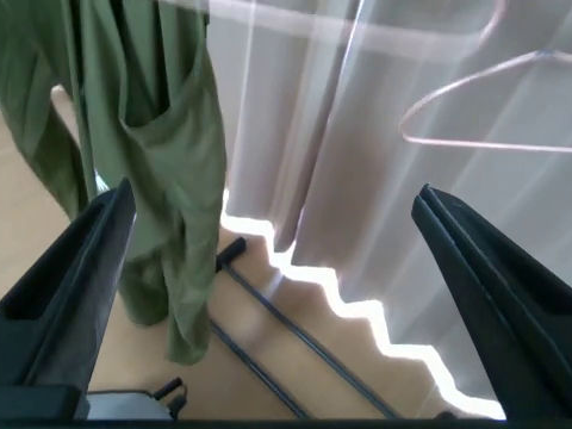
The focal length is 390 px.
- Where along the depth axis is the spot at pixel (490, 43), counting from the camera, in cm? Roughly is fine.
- 52 cm
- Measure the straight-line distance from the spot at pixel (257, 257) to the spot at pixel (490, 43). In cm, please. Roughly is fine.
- 79 cm
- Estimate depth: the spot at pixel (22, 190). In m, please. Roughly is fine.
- 1.18 m
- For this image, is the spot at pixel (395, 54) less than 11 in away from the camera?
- no
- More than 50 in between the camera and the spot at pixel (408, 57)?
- no
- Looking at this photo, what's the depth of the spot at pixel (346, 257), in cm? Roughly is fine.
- 98 cm
